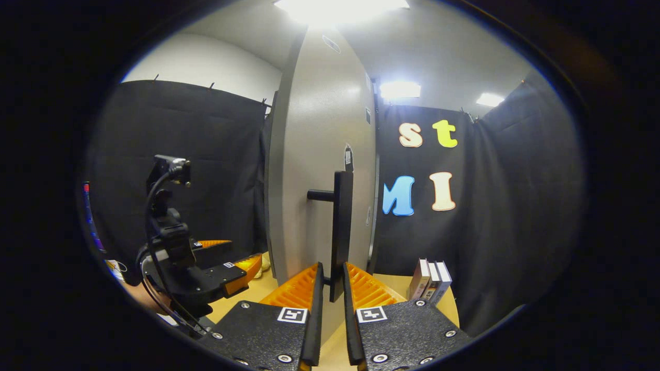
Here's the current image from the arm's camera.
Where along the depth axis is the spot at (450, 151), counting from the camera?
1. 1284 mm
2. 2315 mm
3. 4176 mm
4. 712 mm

4.

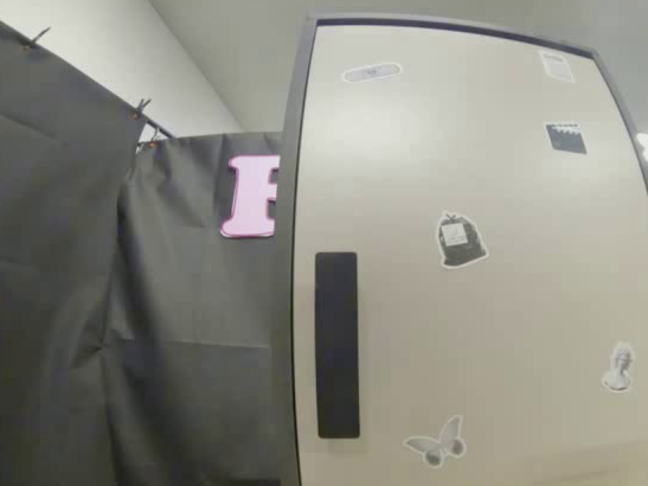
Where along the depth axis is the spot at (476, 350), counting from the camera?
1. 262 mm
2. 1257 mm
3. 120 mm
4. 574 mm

1.

